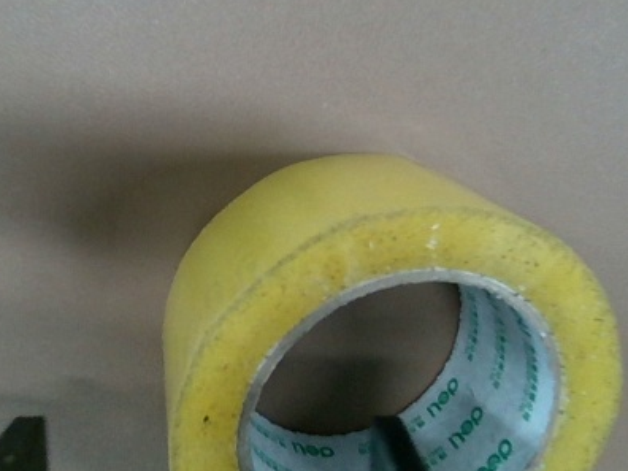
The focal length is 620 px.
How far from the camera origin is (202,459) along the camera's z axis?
13.4 centimetres

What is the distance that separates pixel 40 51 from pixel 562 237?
15.5 centimetres

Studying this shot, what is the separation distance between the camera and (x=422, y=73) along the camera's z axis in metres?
0.163

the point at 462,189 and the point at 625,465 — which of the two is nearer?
the point at 462,189

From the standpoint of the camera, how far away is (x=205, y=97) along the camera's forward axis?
150mm

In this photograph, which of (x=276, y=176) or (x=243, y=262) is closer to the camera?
(x=243, y=262)

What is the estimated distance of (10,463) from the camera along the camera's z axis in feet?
0.418

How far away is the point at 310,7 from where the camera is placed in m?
0.150

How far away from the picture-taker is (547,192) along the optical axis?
18.6 centimetres

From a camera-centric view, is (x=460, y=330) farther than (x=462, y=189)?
Yes

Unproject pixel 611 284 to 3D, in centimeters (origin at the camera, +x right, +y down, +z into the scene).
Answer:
(9.2, 1.5, 20.4)

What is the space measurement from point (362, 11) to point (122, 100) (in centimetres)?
6.4

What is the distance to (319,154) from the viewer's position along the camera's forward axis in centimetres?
16.3

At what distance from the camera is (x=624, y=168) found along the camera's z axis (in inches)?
7.48

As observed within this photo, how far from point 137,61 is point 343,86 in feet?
0.172

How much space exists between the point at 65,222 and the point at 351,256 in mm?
76

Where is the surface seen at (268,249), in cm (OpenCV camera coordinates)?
(-1.0, 0.3, 12.9)

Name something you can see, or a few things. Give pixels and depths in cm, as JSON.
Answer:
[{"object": "tape", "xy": [259, 324], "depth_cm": 12.4}]
